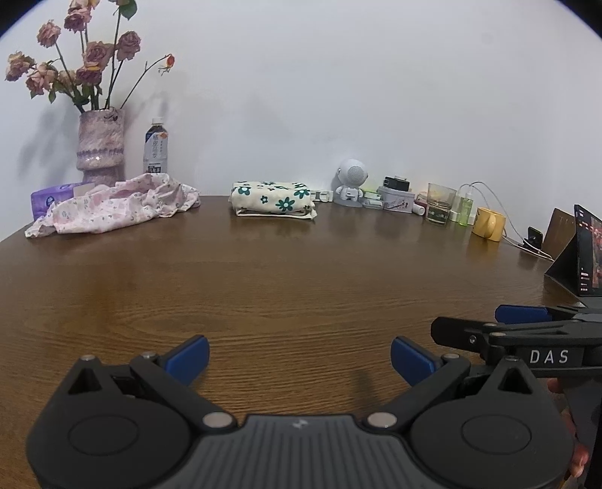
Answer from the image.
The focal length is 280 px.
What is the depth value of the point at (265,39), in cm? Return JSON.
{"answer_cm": 55.7}
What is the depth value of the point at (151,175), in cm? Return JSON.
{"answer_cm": 43.8}
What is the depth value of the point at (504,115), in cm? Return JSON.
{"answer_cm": 78.5}
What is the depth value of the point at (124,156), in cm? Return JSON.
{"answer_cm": 60.1}
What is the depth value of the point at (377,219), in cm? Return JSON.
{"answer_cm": 63.3}
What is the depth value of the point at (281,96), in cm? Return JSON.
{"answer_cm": 64.4}
